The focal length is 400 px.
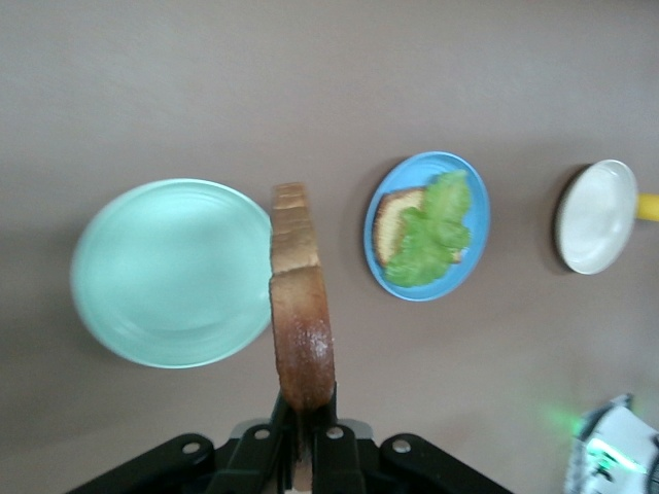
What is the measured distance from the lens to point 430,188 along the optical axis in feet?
1.695

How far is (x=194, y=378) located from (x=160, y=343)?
64 millimetres

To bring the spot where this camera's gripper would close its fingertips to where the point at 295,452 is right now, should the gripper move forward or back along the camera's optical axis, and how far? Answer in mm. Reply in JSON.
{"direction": "back", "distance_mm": 27}

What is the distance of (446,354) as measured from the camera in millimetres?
621

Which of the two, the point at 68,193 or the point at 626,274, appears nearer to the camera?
the point at 68,193

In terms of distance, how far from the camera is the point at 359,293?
52.4 cm

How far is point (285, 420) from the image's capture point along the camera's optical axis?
12.9cm

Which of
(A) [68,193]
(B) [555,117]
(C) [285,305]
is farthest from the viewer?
(B) [555,117]

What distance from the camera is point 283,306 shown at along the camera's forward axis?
0.127 meters

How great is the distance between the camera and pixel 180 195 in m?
0.393

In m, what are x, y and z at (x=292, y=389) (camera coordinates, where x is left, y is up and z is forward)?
(0.013, -0.045, 0.129)

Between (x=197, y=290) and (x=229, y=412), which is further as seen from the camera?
(x=229, y=412)

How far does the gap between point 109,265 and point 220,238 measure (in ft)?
0.354

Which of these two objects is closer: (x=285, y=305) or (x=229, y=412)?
(x=285, y=305)

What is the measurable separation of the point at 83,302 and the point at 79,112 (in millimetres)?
171

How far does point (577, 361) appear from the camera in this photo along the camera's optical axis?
30.91 inches

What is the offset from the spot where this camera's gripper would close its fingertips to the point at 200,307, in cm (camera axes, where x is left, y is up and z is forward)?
(13.3, 0.2, 26.8)

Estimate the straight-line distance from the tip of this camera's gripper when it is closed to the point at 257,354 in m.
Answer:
0.333

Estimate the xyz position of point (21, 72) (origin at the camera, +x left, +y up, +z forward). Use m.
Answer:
(0.256, 0.147, 0.325)

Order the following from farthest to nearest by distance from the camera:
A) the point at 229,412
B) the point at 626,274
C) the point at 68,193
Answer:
the point at 626,274
the point at 229,412
the point at 68,193

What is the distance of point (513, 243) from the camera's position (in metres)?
0.624

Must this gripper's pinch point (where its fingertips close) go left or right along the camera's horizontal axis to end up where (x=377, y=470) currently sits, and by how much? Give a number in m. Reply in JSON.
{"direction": "right", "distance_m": 0.022}

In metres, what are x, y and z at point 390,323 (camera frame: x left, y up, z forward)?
(-0.081, -0.101, 0.558)

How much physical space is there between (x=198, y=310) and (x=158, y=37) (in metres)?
0.269

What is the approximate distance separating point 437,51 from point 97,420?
57.0 centimetres

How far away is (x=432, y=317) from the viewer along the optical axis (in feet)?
1.932

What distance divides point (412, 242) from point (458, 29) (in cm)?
27.0
